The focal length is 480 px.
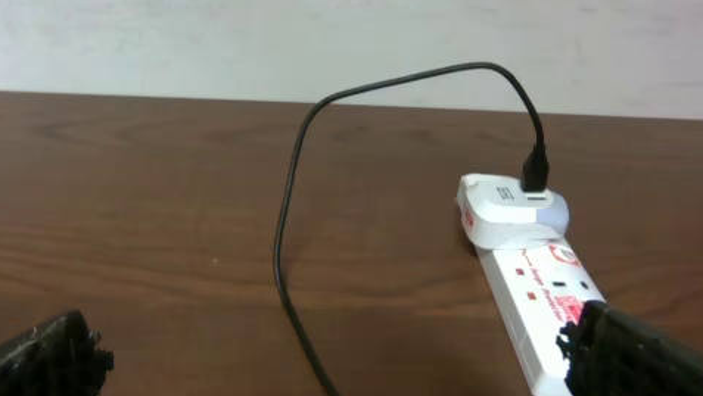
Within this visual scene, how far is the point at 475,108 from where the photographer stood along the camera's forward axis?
623 millimetres

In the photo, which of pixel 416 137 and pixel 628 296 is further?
pixel 416 137

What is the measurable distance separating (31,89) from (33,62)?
0.121ft

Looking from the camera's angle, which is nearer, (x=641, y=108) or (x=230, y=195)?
(x=230, y=195)

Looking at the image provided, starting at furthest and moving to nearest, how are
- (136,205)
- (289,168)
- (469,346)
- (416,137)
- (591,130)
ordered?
(591,130), (416,137), (289,168), (136,205), (469,346)

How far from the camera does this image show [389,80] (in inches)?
22.76

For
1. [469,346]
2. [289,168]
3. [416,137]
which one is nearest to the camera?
[469,346]

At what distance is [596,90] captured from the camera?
613mm

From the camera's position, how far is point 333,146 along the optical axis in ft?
1.68

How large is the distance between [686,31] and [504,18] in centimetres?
21.8

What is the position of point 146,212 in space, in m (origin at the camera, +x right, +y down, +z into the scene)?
(-0.175, 0.013, 0.398)

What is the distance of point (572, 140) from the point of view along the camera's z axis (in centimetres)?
54.6

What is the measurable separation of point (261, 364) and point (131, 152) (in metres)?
0.30

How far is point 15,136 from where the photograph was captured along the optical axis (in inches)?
19.77

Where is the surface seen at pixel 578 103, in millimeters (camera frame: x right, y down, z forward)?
(289, -121, 622)

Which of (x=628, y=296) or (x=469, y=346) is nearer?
(x=469, y=346)

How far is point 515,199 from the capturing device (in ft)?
1.12

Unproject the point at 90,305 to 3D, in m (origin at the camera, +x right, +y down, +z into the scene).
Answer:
(-0.174, 0.072, 0.311)

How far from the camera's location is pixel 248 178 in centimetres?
44.9

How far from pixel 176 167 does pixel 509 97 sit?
0.42 m

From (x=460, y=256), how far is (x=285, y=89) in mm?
331

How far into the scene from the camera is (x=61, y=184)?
1.400ft

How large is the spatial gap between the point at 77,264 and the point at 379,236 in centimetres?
22.9
